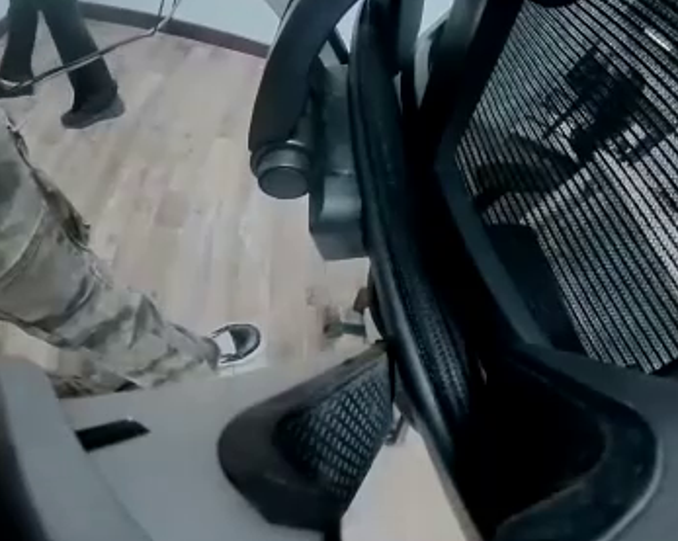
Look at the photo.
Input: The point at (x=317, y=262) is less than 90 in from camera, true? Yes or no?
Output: yes
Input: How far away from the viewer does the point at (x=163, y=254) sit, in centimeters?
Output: 96.1 cm
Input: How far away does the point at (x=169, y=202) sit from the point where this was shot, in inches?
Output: 40.4 in
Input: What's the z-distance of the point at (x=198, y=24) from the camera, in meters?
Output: 1.327 m
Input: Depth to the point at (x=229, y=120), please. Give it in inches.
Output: 48.5 in
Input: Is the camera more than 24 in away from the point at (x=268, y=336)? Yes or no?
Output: yes
